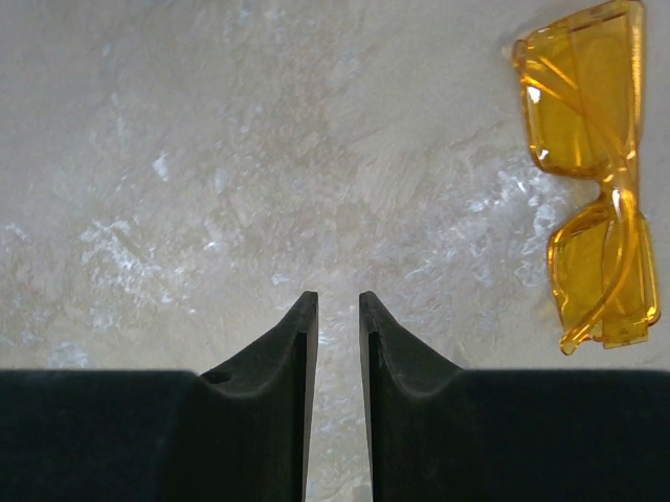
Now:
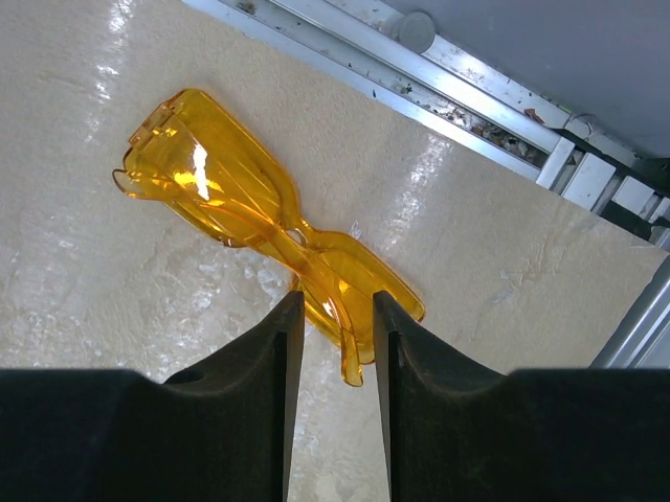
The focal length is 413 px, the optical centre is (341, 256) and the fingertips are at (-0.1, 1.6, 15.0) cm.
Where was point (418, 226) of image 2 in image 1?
out of view
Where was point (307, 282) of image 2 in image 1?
[584, 238]
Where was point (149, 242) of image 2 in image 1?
[475, 124]
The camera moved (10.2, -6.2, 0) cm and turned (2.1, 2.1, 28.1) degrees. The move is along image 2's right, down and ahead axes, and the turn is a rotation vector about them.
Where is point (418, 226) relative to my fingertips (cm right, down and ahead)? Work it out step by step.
In image 1: out of view, so can't triangulate
Estimated depth ≈ 19.3 cm
Right of the camera = (x - centre x) × depth / focal length = (418 - 341) × 19.3 / 413 = 3.6 cm
Down from the camera = (y - centre y) × depth / focal length = (226 - 256) × 19.3 / 413 = -1.4 cm
Offset = (right, down, depth) - fingertips = (3.6, -1.4, 19.3) - (-0.1, 1.6, 15.0) = (3.7, -3.0, 4.3) cm
Between the fingers? no
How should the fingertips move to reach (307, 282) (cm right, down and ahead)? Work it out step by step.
In image 1: (584, 238)
Lens distortion: small
Without the rotation = (584, 238) rotated by (-2.1, -2.1, -28.1) degrees = (531, 147)
Shift in x = 531 - 307 = 224 px
Pixels from centre = 531 - 341 = 190 px
Depth = (focal length × move right - pixels from centre × move ahead) / shift = (413 × 10.2 - 190 × 0) / 224 = (4212.6 - 0) / 224 = 4212.6 / 224 = 18.8 cm
Right of the camera = (x - centre x) × depth / focal length = (307 - 341) × 18.8 / 413 = -1.5 cm
Down from the camera = (y - centre y) × depth / focal length = (282 - 256) × 18.8 / 413 = 1.2 cm
Offset = (right, down, depth) - fingertips = (-1.5, 1.2, 18.8) - (-0.1, 1.6, 15.0) = (-1.4, -0.4, 3.8) cm
Between the fingers? no
